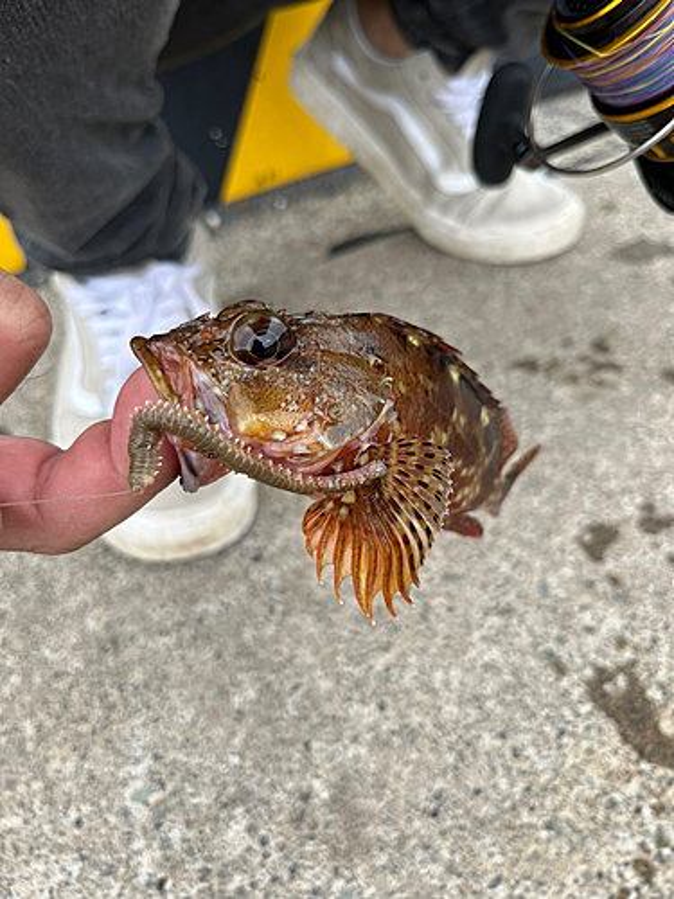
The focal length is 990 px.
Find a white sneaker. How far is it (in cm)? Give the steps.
Position in the image: (103, 382)
Endpoints: (103, 277), (189, 558)
Apparent size = sqrt((189 - 103)^2 + (558 - 277)^2) = 294 px
Real size: about 18.0 cm
Distance from the camera = focal length * real size / apparent size = 990 * 18.0 / 294 = 60.6 cm
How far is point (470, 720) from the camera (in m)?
0.54
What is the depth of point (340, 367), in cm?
40.7
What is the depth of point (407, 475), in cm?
39.4
